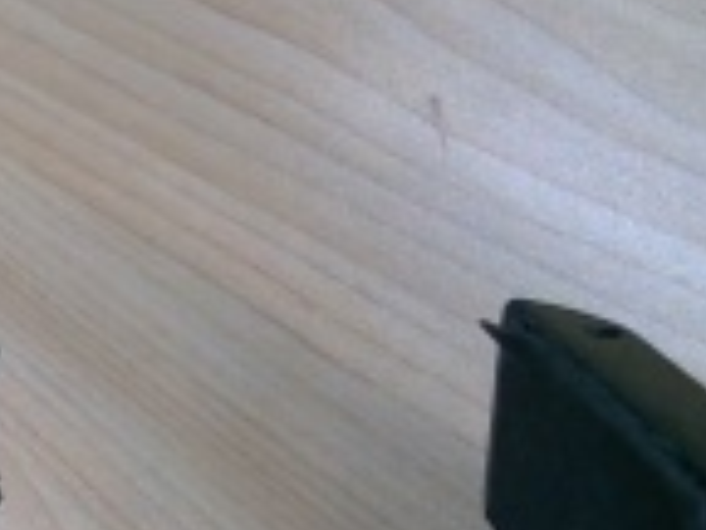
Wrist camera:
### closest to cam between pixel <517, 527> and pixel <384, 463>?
That would be pixel <517, 527>.

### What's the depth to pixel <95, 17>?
19.4 centimeters.

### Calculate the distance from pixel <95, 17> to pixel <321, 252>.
Looks like 6.1 centimeters.

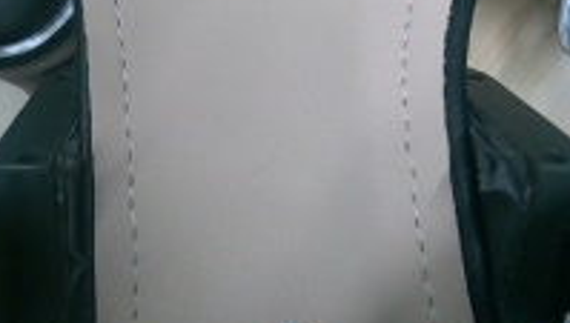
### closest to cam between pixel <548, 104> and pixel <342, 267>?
That would be pixel <342, 267>.

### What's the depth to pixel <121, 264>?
8.0 centimeters.

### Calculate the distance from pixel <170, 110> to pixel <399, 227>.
Looks like 3.4 centimeters.

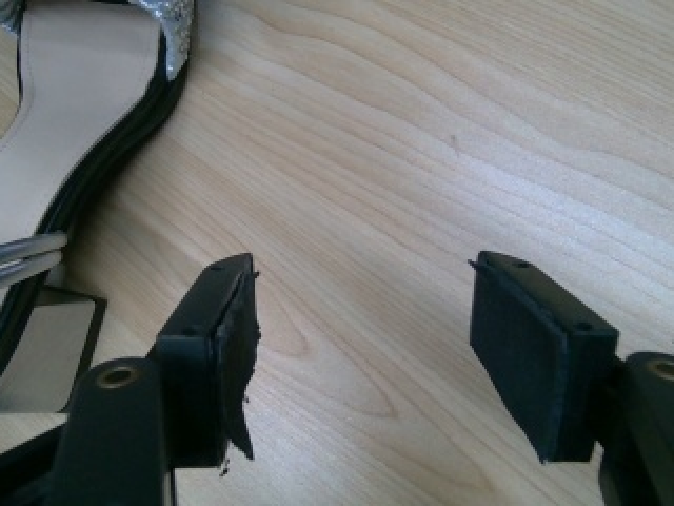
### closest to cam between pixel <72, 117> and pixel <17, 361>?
That would be pixel <17, 361>.

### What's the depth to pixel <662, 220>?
16.7 centimeters.

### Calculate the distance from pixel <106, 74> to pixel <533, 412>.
Looks like 20.8 centimeters.

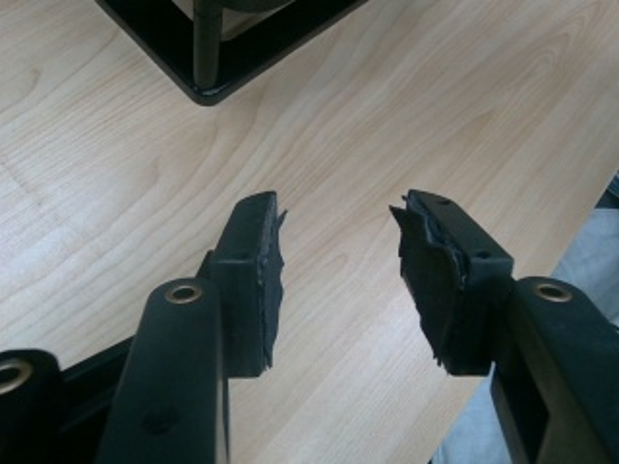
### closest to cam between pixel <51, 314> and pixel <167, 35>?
That would be pixel <51, 314>.

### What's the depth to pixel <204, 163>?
27.9 centimeters.

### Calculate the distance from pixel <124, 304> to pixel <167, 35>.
Looks like 18.7 centimeters.

